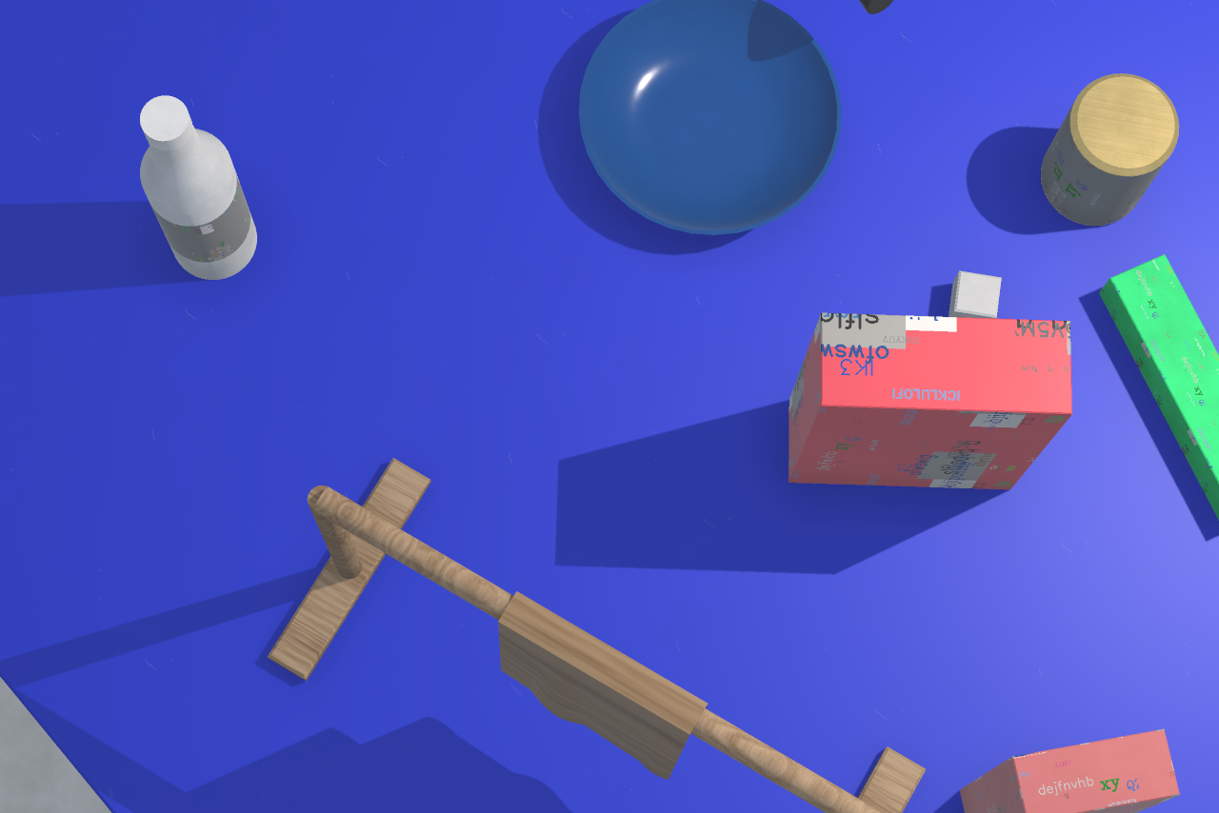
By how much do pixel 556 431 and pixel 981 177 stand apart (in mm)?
357

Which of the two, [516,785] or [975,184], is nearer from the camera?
[516,785]

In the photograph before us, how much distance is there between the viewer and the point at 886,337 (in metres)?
1.495

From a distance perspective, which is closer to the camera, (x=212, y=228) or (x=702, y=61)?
(x=212, y=228)

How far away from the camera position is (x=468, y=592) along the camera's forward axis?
1.429 m

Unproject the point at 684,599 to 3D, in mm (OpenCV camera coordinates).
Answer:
(51, 131, 1661)

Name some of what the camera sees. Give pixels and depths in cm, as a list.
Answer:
- cube (974, 295): 169.0 cm
- box (928, 400): 148.5 cm

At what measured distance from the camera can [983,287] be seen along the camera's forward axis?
1.692m

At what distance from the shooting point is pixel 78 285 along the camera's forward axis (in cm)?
170.8

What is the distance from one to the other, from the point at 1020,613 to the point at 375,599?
44.0 cm

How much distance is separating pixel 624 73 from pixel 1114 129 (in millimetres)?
349

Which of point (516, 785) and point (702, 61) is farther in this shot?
point (702, 61)

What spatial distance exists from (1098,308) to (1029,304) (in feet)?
0.162

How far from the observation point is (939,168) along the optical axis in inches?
68.73

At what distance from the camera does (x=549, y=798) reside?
1625 millimetres

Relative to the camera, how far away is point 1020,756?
1446 mm

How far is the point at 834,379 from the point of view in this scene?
148.7 cm

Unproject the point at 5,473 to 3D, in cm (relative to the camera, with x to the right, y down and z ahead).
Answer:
(-41.5, 4.6, 167.2)
